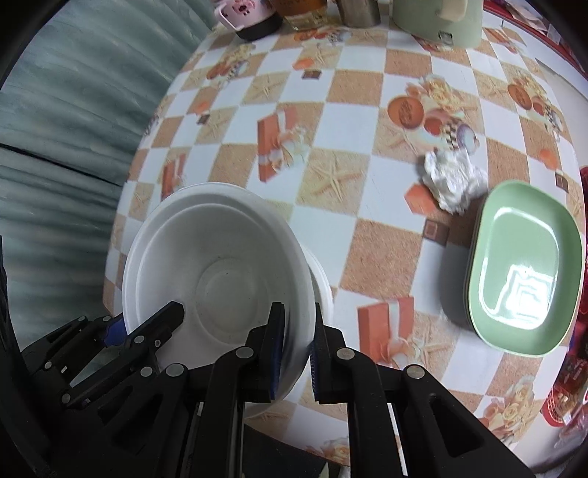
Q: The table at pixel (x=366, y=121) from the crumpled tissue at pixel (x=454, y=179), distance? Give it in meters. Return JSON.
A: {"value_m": 0.109}
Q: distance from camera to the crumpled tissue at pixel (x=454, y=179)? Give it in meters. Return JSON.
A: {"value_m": 0.156}
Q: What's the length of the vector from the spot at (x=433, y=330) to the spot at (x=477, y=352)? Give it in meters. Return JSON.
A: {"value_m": 0.057}
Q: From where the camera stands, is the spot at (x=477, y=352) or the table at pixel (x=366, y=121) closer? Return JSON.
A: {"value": "spot at (x=477, y=352)"}
